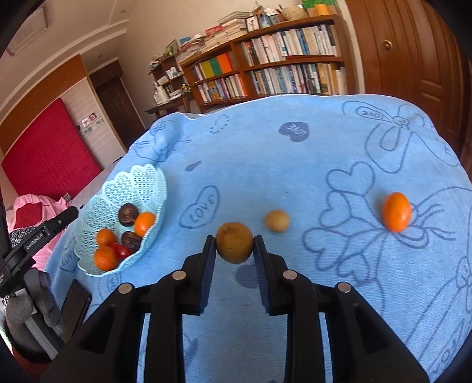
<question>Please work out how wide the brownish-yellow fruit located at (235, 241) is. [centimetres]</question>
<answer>2.4 cm</answer>
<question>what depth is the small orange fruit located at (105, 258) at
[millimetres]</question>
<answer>196 mm</answer>
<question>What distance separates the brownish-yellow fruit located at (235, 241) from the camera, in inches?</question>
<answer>4.3 in</answer>
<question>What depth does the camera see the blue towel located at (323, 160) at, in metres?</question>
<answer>0.246 m</answer>
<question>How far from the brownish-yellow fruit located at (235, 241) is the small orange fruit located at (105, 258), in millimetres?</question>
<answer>209 mm</answer>
